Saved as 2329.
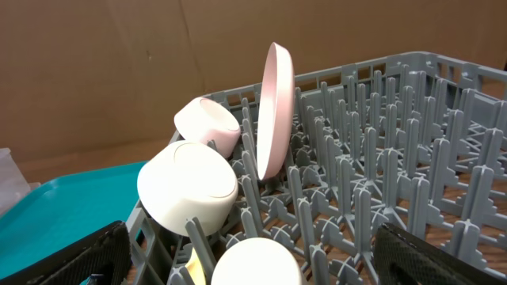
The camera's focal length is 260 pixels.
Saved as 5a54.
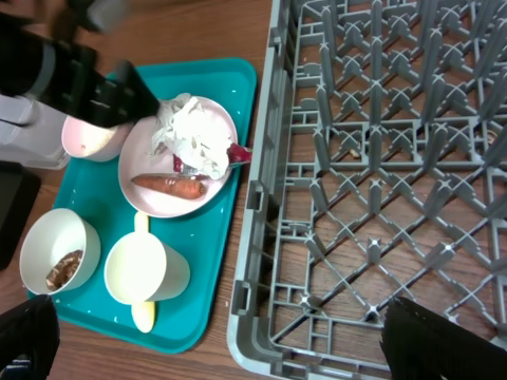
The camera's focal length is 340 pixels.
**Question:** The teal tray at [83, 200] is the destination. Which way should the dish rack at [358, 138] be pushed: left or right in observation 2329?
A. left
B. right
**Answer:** A. left

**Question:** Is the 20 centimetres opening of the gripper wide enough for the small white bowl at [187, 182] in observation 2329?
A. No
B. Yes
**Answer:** B. Yes

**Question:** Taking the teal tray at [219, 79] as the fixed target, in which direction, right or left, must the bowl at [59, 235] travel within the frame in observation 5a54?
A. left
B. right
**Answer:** B. right

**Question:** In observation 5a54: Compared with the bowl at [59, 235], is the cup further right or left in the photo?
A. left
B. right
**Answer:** B. right

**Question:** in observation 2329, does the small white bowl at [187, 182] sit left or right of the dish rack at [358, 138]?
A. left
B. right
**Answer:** A. left

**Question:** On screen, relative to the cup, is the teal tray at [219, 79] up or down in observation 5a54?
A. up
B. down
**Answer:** A. up

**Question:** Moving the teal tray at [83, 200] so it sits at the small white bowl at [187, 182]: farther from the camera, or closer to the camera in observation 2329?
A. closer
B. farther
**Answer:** A. closer

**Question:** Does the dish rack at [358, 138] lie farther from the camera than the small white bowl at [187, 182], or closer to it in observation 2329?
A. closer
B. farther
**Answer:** B. farther

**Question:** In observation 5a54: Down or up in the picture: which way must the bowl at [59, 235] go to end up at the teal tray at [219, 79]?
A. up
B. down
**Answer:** A. up

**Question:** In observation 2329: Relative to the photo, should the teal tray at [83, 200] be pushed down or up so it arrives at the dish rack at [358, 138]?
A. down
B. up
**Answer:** B. up

